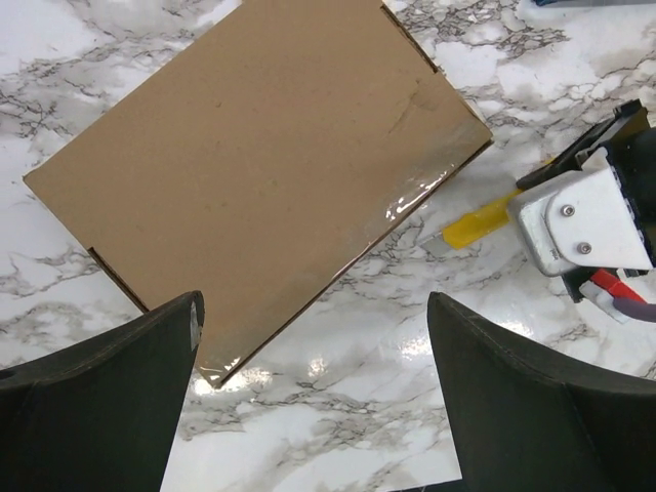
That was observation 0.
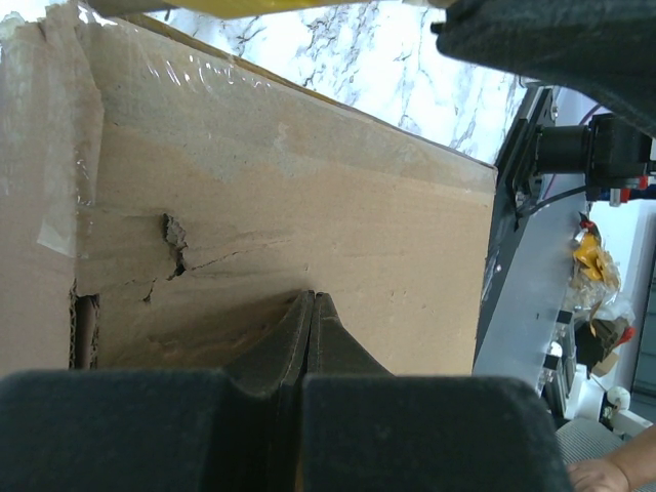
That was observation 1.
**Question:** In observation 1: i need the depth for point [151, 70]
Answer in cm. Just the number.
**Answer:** 9.3

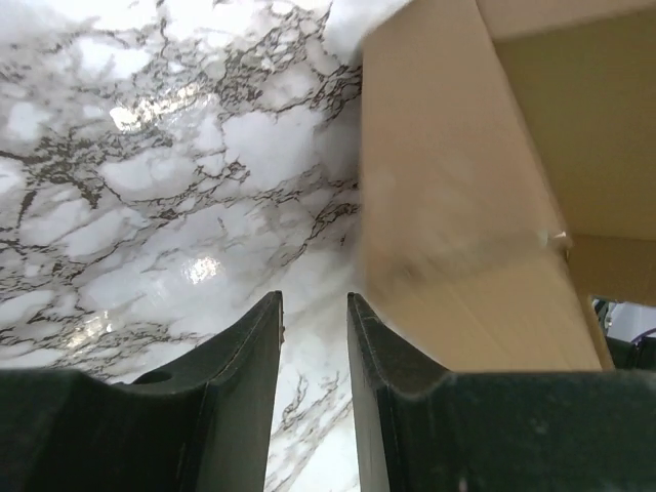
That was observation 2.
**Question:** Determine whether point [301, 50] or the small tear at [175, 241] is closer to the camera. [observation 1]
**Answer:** small tear at [175, 241]

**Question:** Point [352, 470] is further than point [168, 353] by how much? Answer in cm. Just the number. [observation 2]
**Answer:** 10.7

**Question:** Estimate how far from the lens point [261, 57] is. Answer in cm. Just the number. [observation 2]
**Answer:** 20.6

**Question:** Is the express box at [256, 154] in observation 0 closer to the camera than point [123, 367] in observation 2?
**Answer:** nope

